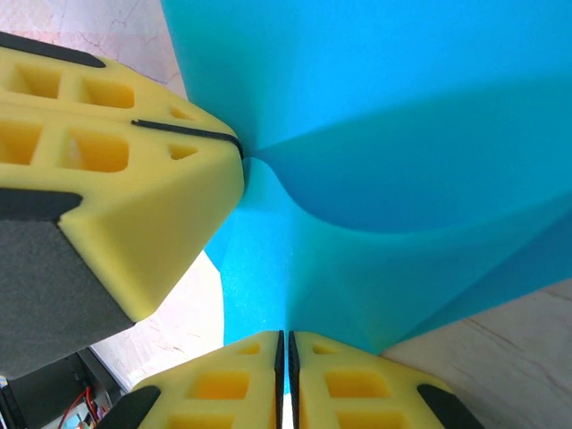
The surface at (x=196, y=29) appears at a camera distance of 3 inches.
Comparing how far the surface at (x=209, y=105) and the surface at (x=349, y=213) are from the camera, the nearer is the surface at (x=349, y=213).
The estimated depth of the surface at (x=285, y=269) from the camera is 3 inches.
